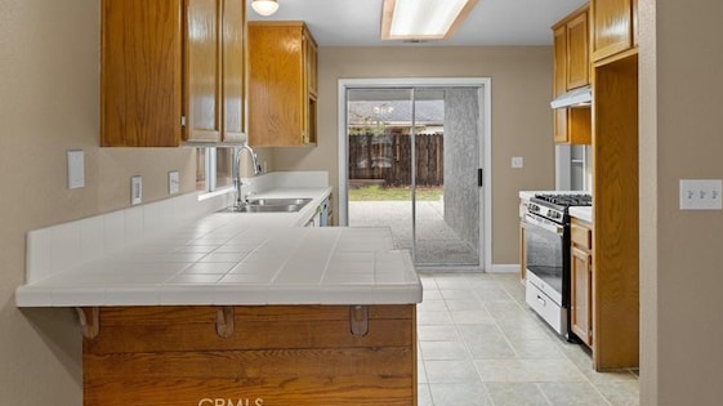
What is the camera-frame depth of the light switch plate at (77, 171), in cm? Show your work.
Edge pixels: (75, 149), (76, 188)
True size across the view ~ 12.6 cm
Size in pixels = sqrt((76 - 75)**2 + (188 - 149)**2) = 39 px
Focal length ~ 560 px
Depth = focal length * true size / size in pixels = 560 * 12.6 / 39 = 180.9 cm
